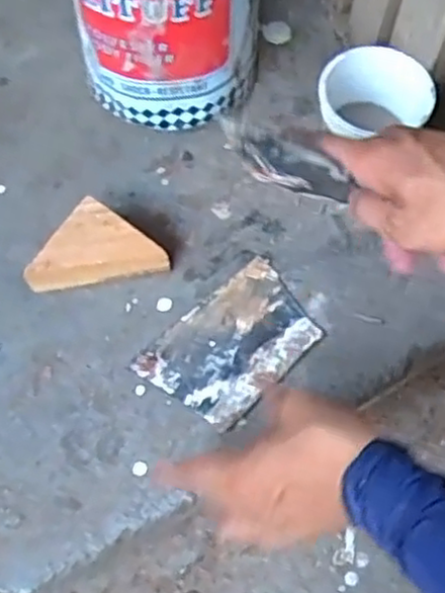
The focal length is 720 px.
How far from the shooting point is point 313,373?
1.925 feet

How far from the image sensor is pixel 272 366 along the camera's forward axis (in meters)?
0.589

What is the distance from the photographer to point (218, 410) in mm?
578

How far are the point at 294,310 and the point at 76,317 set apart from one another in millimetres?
186

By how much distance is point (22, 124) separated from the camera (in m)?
0.693

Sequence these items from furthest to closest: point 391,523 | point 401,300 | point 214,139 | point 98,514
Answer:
point 214,139 → point 401,300 → point 98,514 → point 391,523

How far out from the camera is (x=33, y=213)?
65.1cm

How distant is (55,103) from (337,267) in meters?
0.314

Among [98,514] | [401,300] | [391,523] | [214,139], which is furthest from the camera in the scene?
[214,139]

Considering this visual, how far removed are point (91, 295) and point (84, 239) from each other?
0.179 ft

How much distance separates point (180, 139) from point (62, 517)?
0.352m

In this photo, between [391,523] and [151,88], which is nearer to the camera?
[391,523]

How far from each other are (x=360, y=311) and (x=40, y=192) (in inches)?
11.95

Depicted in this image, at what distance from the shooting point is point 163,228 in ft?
2.121

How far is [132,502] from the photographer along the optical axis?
555 millimetres

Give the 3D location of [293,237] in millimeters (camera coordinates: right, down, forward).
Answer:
(63, -52, 640)

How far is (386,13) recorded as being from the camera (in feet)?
2.054

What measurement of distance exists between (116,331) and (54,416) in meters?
0.087

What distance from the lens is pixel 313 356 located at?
23.29 inches

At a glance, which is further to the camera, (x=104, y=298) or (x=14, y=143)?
(x=14, y=143)

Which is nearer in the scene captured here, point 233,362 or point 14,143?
point 233,362

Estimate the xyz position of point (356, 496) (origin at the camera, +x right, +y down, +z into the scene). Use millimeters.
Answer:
(74, 111, 394)

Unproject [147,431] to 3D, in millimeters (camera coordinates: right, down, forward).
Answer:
(-61, 109, 576)
